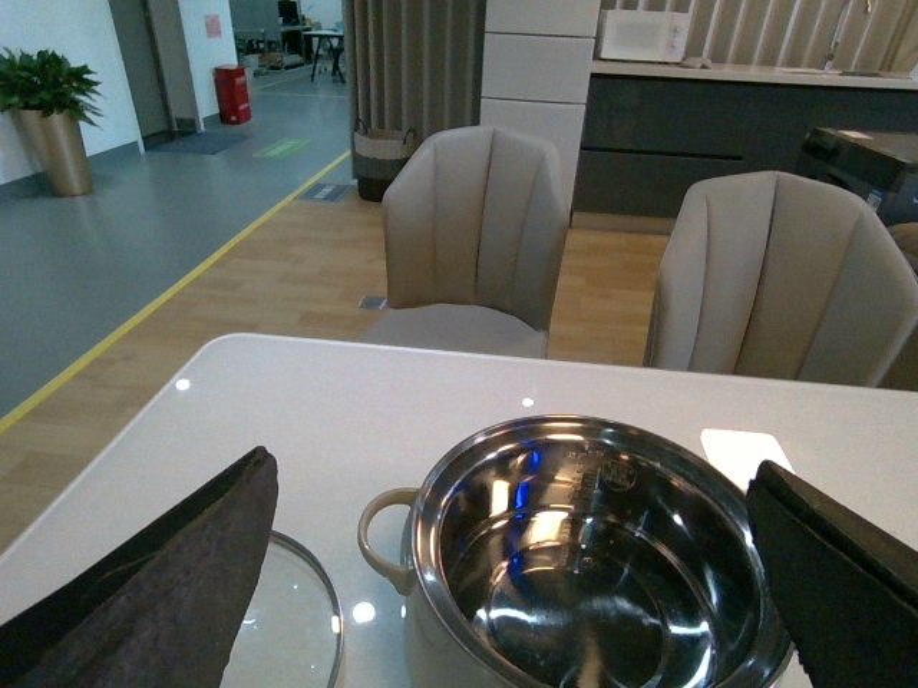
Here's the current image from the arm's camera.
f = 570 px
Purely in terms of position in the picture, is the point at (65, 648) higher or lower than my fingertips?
lower
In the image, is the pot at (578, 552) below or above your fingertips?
below
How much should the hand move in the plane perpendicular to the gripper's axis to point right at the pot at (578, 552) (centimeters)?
right 8.6, then down 29.0
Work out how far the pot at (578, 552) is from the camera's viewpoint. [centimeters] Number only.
44.7
